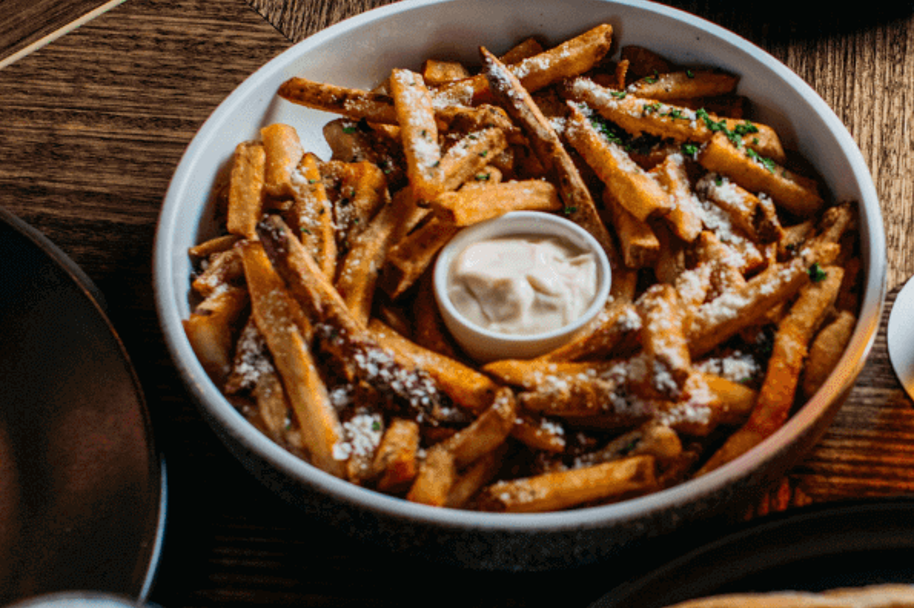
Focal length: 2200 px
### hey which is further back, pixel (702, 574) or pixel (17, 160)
Pixel (17, 160).

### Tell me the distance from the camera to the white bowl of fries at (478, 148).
28.2 inches.

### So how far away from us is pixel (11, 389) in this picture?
27.1 inches.

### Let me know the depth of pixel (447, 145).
28.6 inches.

